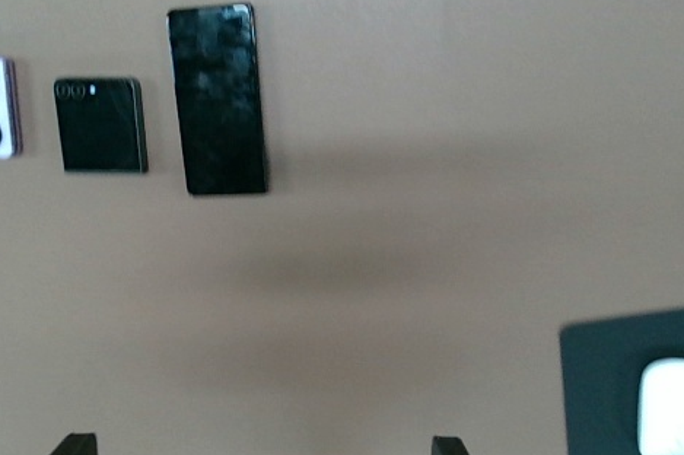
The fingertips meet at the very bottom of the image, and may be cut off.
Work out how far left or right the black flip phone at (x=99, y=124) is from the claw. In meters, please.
0.164 meters left.
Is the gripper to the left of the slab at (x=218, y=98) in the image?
No.
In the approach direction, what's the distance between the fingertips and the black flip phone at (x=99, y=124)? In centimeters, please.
Approx. 33.2 centimeters.
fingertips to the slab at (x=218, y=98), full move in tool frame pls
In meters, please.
0.061 meters left, then 0.149 meters up, then 0.323 meters forward.
